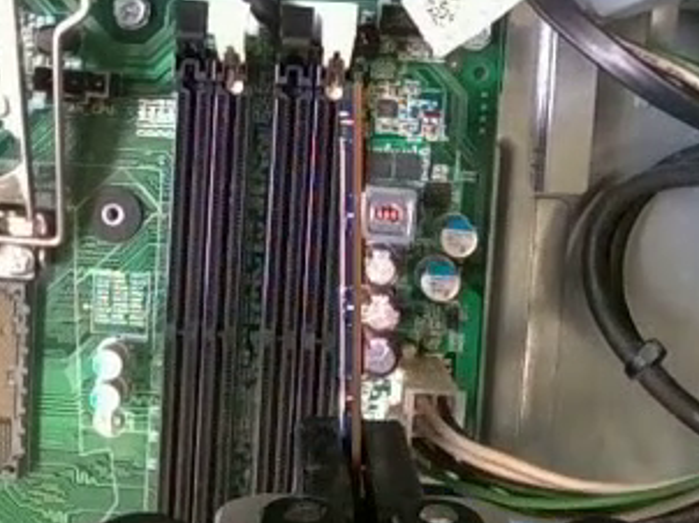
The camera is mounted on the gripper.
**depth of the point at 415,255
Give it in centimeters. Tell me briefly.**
19.4 cm or so.

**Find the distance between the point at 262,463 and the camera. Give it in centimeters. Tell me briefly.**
19.9 cm from the camera.

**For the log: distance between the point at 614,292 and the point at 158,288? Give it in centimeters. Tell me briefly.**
approx 9.9 cm

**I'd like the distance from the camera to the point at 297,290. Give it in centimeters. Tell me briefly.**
19.3 cm, roughly.

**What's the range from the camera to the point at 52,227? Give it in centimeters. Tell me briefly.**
I'd say 19.0 cm.

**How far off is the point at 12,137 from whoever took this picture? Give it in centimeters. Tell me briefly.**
Close to 19.0 cm.

